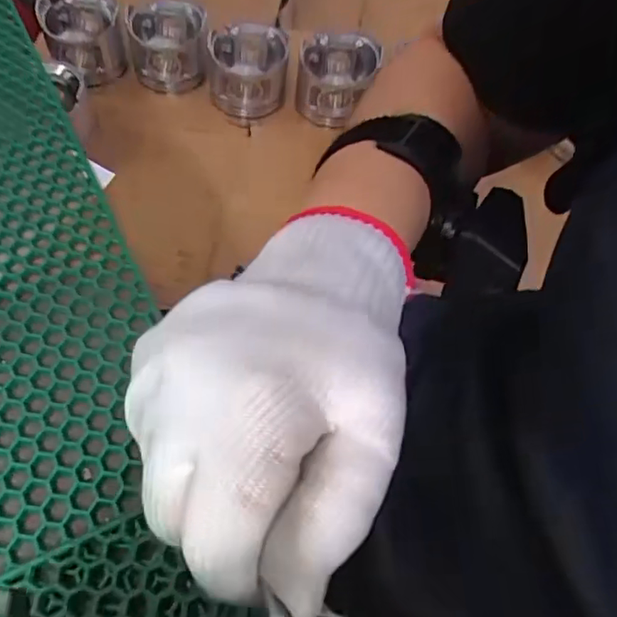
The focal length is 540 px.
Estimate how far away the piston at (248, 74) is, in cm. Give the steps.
Opposite edges: (245, 22), (245, 126)
Actual size ~ 15.7 cm
Size in the image = 126 - 22 = 104 px
Distance from the camera = focal length * actual size / size in the image = 540 * 15.7 / 104 = 81.5 cm
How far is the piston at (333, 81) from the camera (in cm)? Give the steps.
Opposite edges: (338, 33), (338, 129)
Actual size ~ 14.1 cm
Size in the image = 129 - 33 = 96 px
Distance from the camera = focal length * actual size / size in the image = 540 * 14.1 / 96 = 79.3 cm
